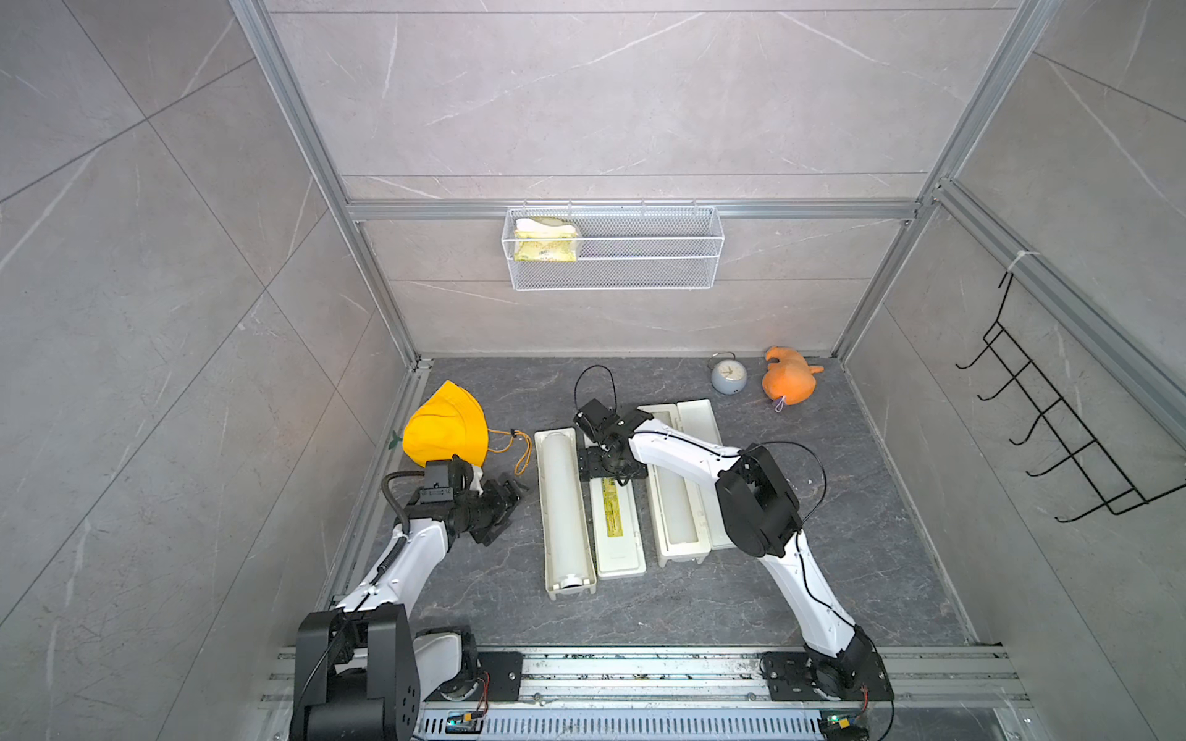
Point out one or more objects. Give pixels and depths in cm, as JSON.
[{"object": "small grey alarm clock", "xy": [728, 375], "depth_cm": 113.2}, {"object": "orange plush toy", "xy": [790, 378], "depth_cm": 107.7}]
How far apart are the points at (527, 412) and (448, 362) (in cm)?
28.5
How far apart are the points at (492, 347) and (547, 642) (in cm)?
76.3
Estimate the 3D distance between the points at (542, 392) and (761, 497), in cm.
67.3
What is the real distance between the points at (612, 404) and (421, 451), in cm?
46.1
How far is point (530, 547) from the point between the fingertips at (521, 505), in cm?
9.2
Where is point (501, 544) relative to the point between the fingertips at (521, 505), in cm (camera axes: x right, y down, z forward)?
-4.3, 8.5, 2.3
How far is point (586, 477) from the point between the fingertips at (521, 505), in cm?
14.0
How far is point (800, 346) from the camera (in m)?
1.252
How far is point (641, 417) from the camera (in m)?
0.755
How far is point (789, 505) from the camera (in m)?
0.612
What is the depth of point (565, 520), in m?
0.875
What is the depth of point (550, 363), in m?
1.217
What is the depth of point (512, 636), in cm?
79.7
